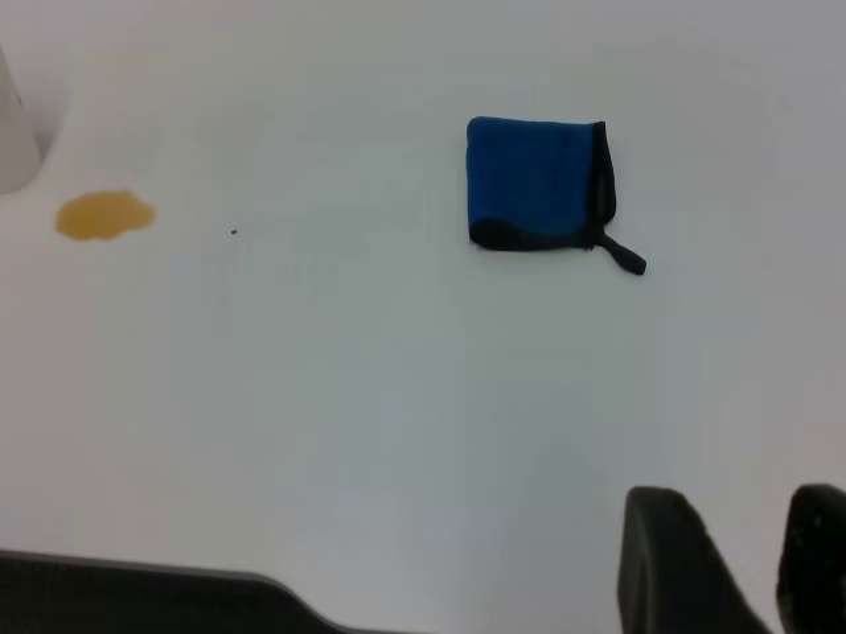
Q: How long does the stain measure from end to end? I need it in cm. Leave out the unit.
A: 7.1
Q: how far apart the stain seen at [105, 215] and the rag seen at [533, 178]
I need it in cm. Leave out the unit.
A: 31.7
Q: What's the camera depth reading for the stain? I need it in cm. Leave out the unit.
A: 59.5
